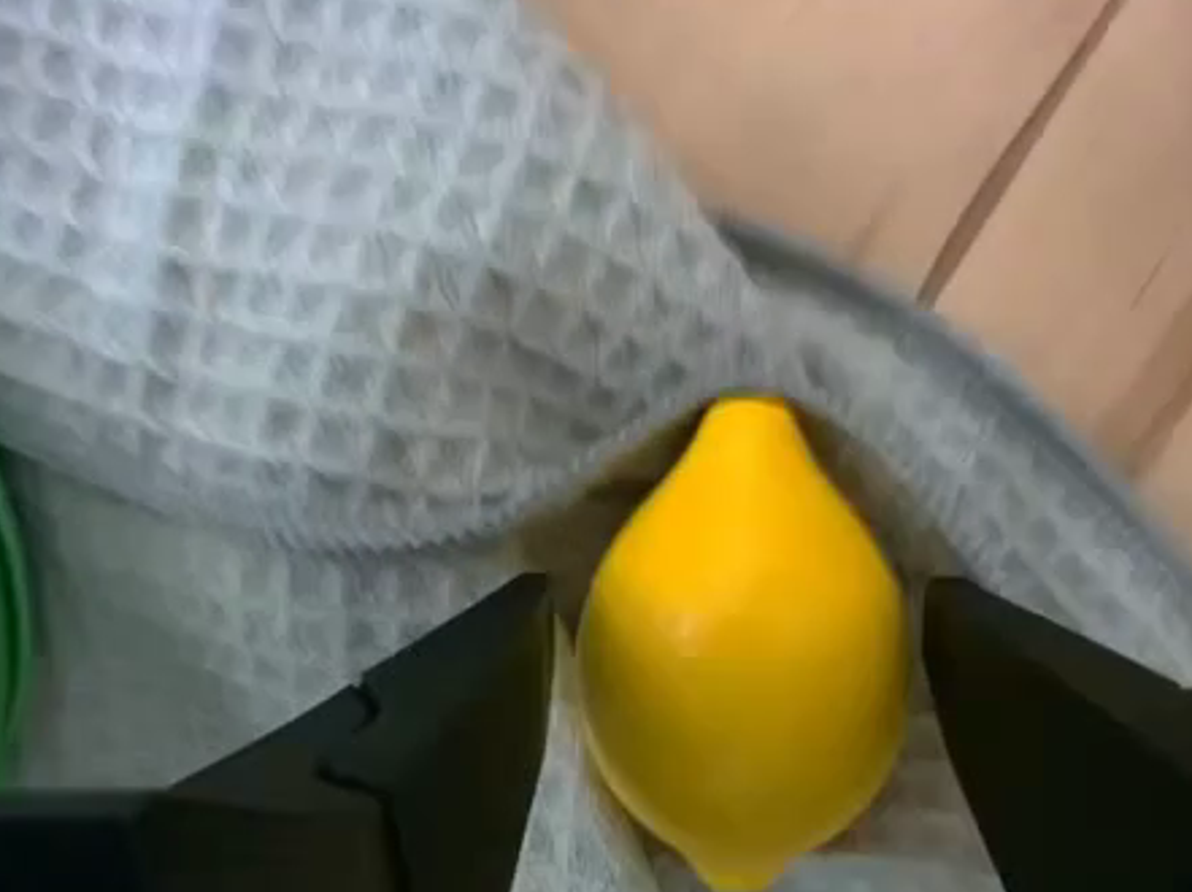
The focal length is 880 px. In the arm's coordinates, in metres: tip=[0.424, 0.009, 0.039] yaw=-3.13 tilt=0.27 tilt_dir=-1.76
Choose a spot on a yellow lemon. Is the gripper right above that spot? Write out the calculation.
Yellow lemon: at (739, 639)
Going straight down, the gripper lands at: (743, 611)
Gap right in the image ~ -0.001 m
Gap up in the image ~ -0.002 m
Image right, in the arm's axes = (cos(yaw), sin(yaw)) = (cos(-3.13), sin(-3.13)) = (-1.000, -0.012)
Image up, in the arm's axes = (-sin(yaw), cos(yaw)) = (0.012, -1.000)
Move = gap right * image right + gap up * image up = -0.001 * (-1.000, -0.012) + (-0.002) * (0.012, -1.000) = (0.001, 0.002) m
Goal = tip + move = (0.424, 0.009) + (0.001, 0.002) = (0.425, 0.011) m
Distance to move = sqrt(0.001**2 + 0.002**2) = 0.002 m
Lined up (within 0.02 m)? 0.002 < 0.02, so yes
